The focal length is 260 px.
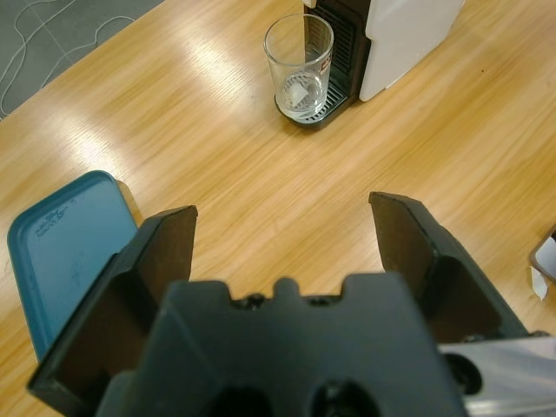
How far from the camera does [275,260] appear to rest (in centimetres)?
31.3

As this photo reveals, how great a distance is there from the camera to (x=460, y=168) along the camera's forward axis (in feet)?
1.061

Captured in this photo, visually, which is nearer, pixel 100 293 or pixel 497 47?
pixel 100 293

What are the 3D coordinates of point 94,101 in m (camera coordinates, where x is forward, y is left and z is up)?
(0.411, 0.305, 0.200)

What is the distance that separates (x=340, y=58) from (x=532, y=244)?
308 millimetres

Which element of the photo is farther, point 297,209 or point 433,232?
point 297,209

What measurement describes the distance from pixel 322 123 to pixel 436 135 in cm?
15.0

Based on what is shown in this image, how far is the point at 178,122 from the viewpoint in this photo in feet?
1.259

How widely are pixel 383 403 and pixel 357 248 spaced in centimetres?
27.9

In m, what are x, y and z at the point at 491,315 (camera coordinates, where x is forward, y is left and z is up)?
(0.062, -0.051, -0.022)

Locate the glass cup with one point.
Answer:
[299, 65]

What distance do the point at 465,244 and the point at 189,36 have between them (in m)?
0.520

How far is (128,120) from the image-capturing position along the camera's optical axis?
0.394 m

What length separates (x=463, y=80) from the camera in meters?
0.358

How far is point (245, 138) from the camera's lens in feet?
1.198

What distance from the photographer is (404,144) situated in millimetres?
339

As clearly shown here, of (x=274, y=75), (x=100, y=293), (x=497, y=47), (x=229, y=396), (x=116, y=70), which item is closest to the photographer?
(x=229, y=396)

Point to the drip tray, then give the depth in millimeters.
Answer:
[337,95], 340 millimeters

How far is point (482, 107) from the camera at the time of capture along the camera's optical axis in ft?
1.128
